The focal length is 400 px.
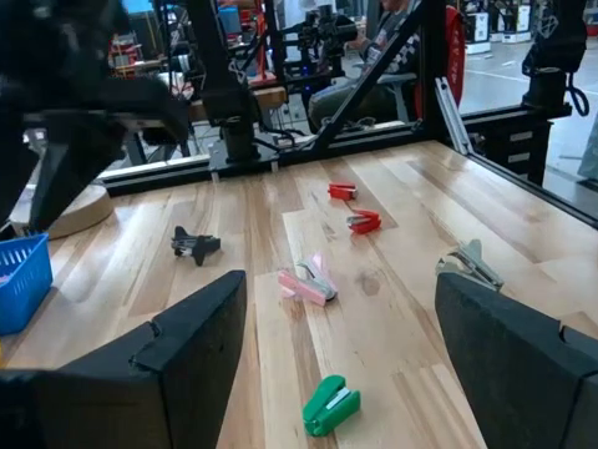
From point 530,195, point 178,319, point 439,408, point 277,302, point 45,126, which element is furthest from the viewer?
point 530,195

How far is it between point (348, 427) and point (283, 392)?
5.6 centimetres

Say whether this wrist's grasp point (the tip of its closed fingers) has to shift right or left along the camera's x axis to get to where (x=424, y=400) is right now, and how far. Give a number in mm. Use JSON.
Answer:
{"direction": "right", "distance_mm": 71}

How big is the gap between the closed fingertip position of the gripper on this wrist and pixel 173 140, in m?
0.236

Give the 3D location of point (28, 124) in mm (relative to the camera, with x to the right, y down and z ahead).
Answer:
(-192, -71, 290)

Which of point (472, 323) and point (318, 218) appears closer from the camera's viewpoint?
point (472, 323)

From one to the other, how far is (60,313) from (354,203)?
378mm

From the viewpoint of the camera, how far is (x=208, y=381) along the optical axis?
7.6 centimetres

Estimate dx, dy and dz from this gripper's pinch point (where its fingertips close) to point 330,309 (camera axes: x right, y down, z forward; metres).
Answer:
(0.016, 0.058, 0.258)

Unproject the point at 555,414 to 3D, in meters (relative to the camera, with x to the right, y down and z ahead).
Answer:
(0.041, 0.030, 0.062)

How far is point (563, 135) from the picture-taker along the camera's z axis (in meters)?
2.572

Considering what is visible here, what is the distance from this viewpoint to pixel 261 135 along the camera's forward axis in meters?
0.817

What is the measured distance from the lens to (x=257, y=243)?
501 mm

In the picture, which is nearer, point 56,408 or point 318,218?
point 56,408

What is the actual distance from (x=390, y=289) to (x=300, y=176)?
0.363 metres

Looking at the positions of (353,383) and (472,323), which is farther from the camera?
(353,383)

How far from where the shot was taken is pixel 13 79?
274 millimetres

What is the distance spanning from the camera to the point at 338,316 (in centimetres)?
35.8

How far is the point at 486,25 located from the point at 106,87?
15.160ft

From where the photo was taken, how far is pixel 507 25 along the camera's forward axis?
3.922 meters

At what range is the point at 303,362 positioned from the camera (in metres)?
0.315

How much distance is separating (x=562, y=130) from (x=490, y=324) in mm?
3159

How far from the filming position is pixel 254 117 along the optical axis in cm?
72.8

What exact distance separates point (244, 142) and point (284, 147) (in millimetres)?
80

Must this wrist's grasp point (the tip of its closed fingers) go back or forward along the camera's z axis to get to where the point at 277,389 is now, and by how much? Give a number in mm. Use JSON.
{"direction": "forward", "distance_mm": 184}

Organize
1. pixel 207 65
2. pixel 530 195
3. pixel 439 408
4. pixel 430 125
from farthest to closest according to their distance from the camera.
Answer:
pixel 430 125, pixel 207 65, pixel 530 195, pixel 439 408

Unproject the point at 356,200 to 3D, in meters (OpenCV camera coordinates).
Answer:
(0.084, -0.035, 0.580)
